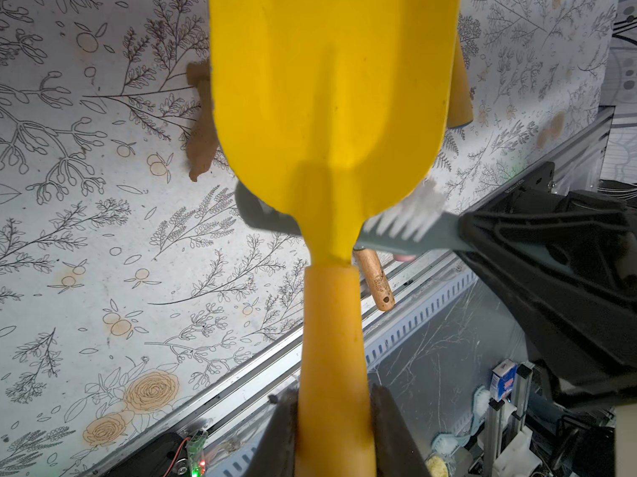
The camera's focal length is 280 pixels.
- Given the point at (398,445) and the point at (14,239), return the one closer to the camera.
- I'd say the point at (398,445).
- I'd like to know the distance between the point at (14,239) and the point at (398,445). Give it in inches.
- ~9.1 in
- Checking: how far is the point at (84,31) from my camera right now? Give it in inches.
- It's roughly 6.4 in from the lens.
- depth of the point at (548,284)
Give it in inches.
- Depth: 4.2 in.
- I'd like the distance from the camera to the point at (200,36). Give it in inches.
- Estimated at 7.3 in.
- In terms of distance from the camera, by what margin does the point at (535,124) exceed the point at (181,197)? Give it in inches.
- By about 7.5 in.
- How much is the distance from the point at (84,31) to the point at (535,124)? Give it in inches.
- Estimated: 20.0 in.
